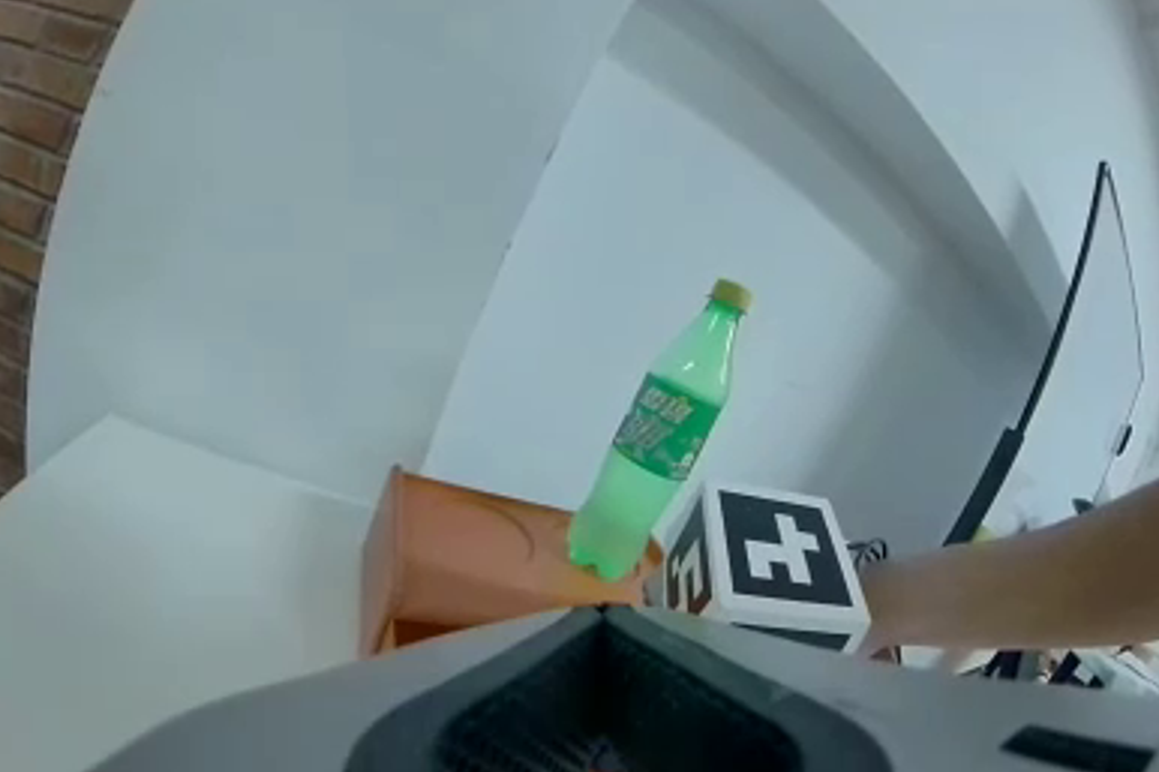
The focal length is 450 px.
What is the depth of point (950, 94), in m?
0.519
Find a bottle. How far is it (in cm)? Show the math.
Position in the image: (662, 443)
Opposite edges: (629, 411), (702, 448)
Size in pixels = sqrt((702 - 629)**2 + (448 - 411)**2) = 82 px
Physical size ~ 5.7 cm
Depth = focal length * physical size / size in pixels = 450 * 5.7 / 82 = 31.3 cm
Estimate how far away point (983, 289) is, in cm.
90.4
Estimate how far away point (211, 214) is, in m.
0.288
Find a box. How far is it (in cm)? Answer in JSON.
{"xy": [457, 575], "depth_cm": 26.2}
